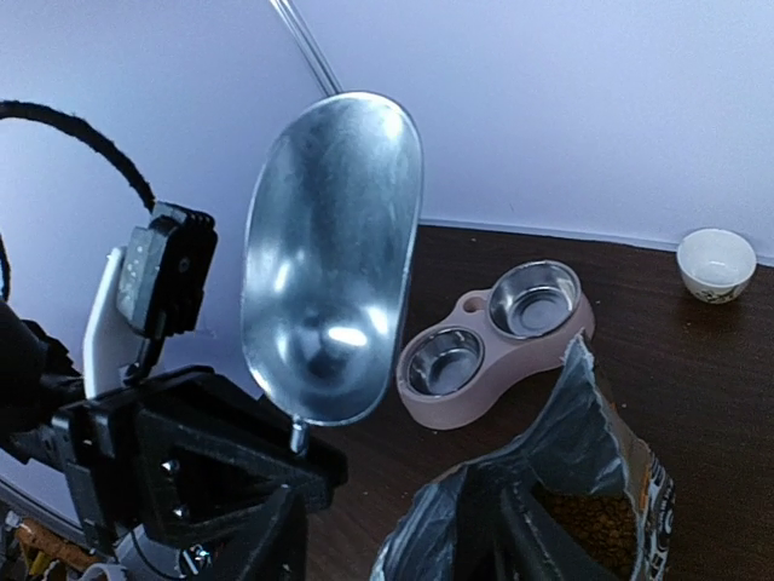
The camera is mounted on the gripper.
### Say the depth of the pink double-bowl feeder. Round it. Tell me briefly.
The pink double-bowl feeder sits about 0.54 metres away.

### What is the maximum extent of the pink double-bowl feeder? Round it. Tell me briefly.
Approximately 0.29 metres.

### What's the length of the vector from the pink double-bowl feeder seen at column 496, row 339 to the small white bowl seen at column 715, row 264? Round it. Tell me briefly.
Approximately 0.35 metres.

### Give me the depth of the small white bowl. Round it. Tell me briefly.
About 0.47 metres from the camera.

